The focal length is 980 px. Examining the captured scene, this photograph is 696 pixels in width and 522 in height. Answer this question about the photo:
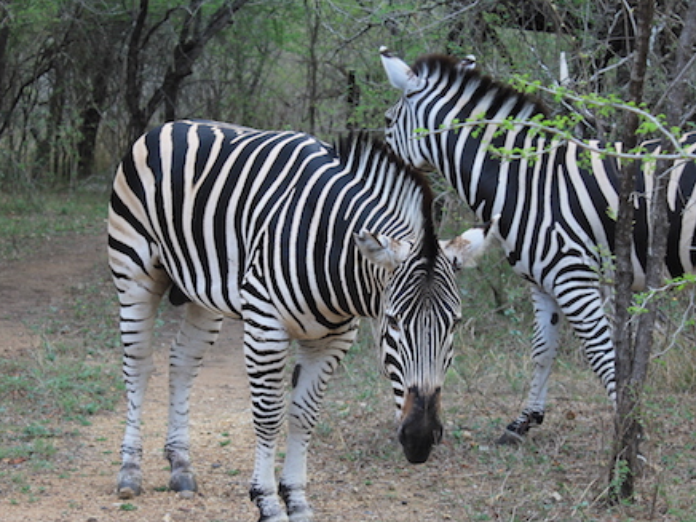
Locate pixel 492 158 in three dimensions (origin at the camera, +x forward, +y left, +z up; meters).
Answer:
(6.43, -0.93, 0.66)

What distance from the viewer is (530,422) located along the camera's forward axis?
670 cm

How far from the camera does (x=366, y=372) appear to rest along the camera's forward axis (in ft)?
28.0

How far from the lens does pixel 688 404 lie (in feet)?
23.5

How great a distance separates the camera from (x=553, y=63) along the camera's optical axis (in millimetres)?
9437

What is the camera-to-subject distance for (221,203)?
5.40 meters

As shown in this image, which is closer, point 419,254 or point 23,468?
point 419,254

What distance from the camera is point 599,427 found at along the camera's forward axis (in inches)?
263

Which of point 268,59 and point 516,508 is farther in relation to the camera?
point 268,59

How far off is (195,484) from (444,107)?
9.63 feet

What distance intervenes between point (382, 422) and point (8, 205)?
1318cm

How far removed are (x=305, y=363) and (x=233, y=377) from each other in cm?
410

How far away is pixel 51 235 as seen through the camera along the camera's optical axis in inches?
624

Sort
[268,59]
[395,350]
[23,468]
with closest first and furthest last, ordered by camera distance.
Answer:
[395,350] → [23,468] → [268,59]

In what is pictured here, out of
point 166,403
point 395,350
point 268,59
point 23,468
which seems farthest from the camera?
point 268,59

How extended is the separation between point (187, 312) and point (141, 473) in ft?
3.30

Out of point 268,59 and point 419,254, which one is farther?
point 268,59

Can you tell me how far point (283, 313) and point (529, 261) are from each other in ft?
6.53

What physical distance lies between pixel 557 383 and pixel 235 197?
384cm

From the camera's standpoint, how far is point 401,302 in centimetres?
436

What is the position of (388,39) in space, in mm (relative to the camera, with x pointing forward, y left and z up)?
(10843, -444, 2437)

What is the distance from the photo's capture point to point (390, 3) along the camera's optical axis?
34.0 feet

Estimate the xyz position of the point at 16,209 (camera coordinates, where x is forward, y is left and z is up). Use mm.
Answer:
(18047, 6177, 954)
